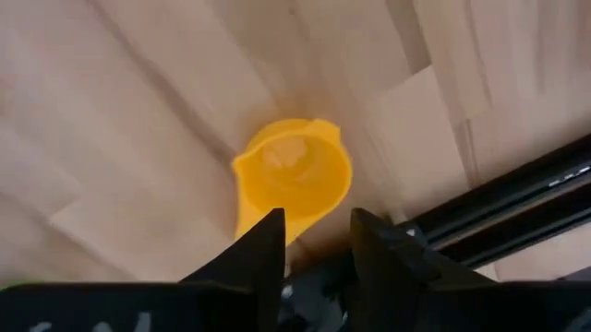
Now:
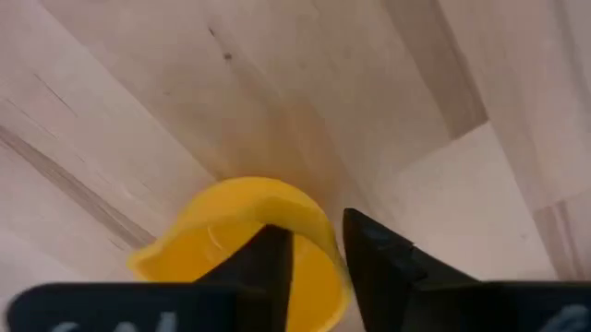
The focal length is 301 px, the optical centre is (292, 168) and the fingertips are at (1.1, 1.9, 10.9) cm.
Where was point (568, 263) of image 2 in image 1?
[471, 165]
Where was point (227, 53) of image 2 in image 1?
[292, 9]
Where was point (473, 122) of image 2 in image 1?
[422, 63]
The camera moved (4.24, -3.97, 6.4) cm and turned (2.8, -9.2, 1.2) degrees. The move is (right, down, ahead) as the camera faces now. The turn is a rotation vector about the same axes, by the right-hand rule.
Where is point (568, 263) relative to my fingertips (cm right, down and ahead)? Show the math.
Same point in image 1: (471, 165)
Lens distortion: small
Corrected for the turn = (471, 165) rotated by (-2.8, 9.2, -1.2) degrees = (544, 176)
Disparity in y = 176 - 263 = -87 px
Pixels from centre = 176 - 168 = 8 px
Depth = (focal length * move down - pixels from centre * move ahead) / disparity = (301 * (-3.97) - 8 * 6.4) / (-87) = (-1194.97 - 51.2) / (-87) = -1246.17 / (-87) = 14.3 cm
Right of the camera ~ 13.3 cm
Down from the camera ~ 4.6 cm
From the fingertips = (right, down, depth) - fingertips = (13.3, 4.6, 14.3) - (1.1, 1.9, 10.9) = (12.2, 2.7, 3.4) cm
Would closing now pinch that exact spot? no
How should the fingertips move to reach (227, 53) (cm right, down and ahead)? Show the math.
Same point in image 1: (292, 9)
Lens distortion: small
Corrected for the turn = (292, 9) rotated by (-2.8, 9.2, -1.2) degrees = (337, 25)
Disparity in x = 337 - 227 = 110 px
Pixels from centre = 337 - 292 = 45 px
Depth = (focal length * move right - pixels from centre * move ahead) / disparity = (301 * 4.24 - 45 * 6.4) / 110 = (1276.24 - 288) / 110 = 988.24 / 110 = 9.0 cm
Right of the camera = (x - centre x) * depth / focal length = (227 - 292) * 9.0 / 301 = -1.9 cm
Down from the camera = (y - centre y) * depth / focal length = (53 - 168) * 9.0 / 301 = -3.4 cm
From the fingertips = (right, down, depth) - fingertips = (-1.9, -3.4, 9.0) - (1.1, 1.9, 10.9) = (-3.0, -5.3, -1.9) cm
Would closing now pinch that exact spot? no
